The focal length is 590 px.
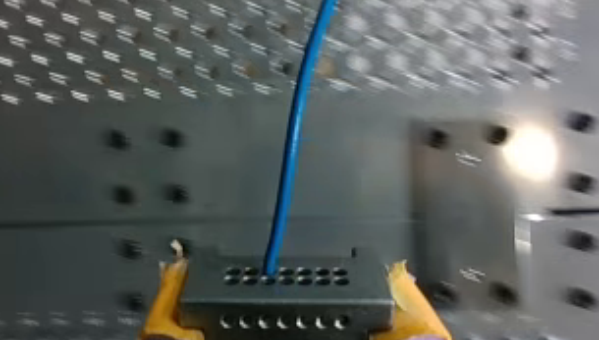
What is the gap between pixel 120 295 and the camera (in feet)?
1.079

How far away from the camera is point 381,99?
0.312 m

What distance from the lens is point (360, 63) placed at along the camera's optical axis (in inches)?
12.26

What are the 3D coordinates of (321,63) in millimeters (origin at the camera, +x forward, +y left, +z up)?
(312, -11, 55)

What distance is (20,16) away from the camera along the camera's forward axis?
1.046 ft

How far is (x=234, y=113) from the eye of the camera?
0.317m

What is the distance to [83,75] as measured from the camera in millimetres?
320

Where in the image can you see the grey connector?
(285, 289)

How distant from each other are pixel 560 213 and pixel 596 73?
0.072 meters

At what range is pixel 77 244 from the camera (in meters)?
0.328

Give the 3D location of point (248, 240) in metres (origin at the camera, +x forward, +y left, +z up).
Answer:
(0.322, 0.028, -0.039)

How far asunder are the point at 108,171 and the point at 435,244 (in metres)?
0.181

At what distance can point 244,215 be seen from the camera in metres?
0.321

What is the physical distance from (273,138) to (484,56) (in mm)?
115

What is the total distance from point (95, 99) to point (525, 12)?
0.227 meters
